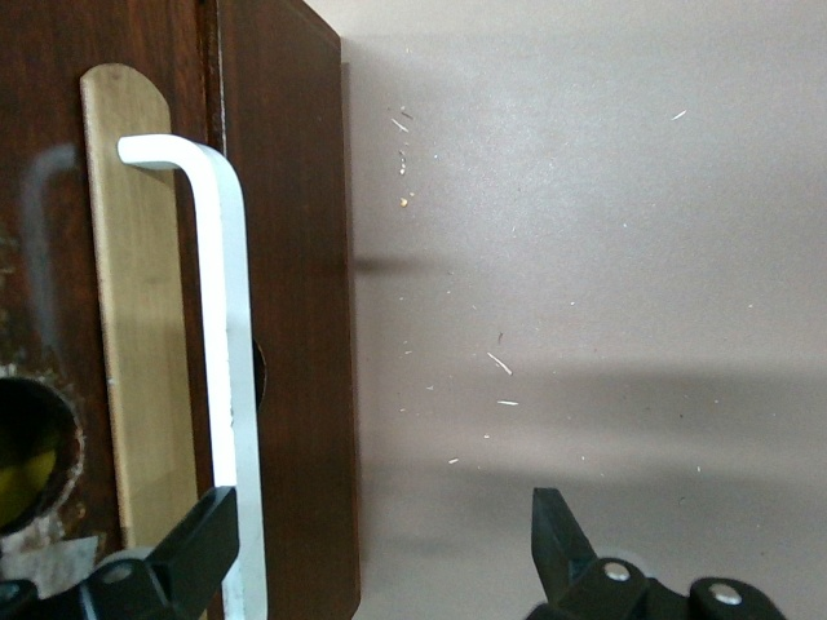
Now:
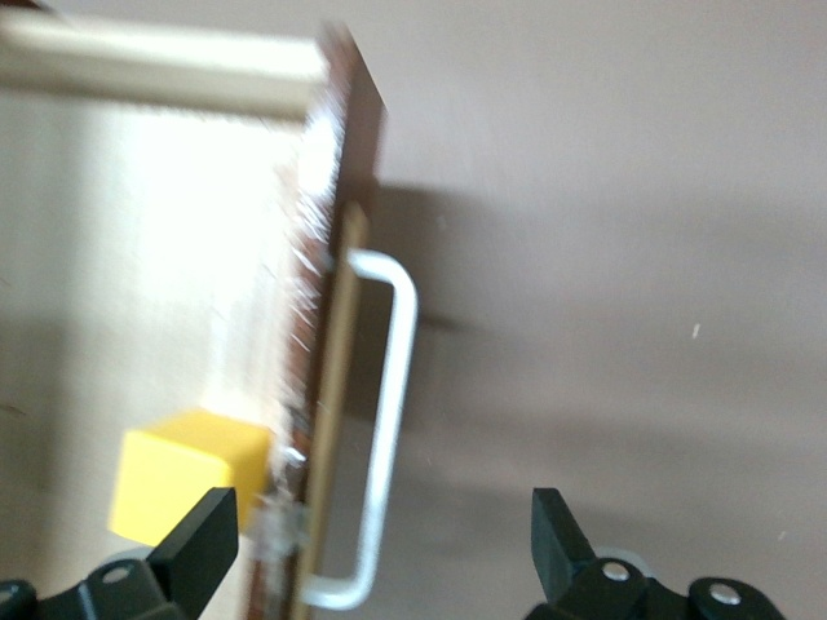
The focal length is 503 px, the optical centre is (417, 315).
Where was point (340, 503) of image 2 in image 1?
hidden
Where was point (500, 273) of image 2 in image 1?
[795, 174]
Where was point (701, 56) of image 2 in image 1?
out of view
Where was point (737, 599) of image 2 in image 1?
on the gripper
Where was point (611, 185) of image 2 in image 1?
out of view
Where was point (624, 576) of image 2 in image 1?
on the gripper
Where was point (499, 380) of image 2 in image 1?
[809, 340]
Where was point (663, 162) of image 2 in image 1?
out of view
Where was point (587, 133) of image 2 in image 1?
out of view
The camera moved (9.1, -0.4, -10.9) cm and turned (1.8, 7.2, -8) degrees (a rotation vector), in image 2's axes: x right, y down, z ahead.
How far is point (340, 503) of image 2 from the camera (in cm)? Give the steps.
Same point in image 1: hidden, so can't triangulate
Estimated depth ≈ 38.9 cm
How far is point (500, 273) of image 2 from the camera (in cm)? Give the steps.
Same point in image 1: (795, 174)
Lens distortion: small
With the camera's turn undone = (795, 174) rotated by (-1.8, -7.2, 8) degrees = (715, 246)
Shift in x = 715 − 500 = 215 px
Pixels from centre = 715 − 417 = 298 px
Depth = (focal length × move right − pixels from centre × move ahead) / shift = (503 × 9.1 − 298 × (-10.9)) / 215 = (4577.3 − (-3248.2)) / 215 = 7825.5 / 215 = 36.4 cm
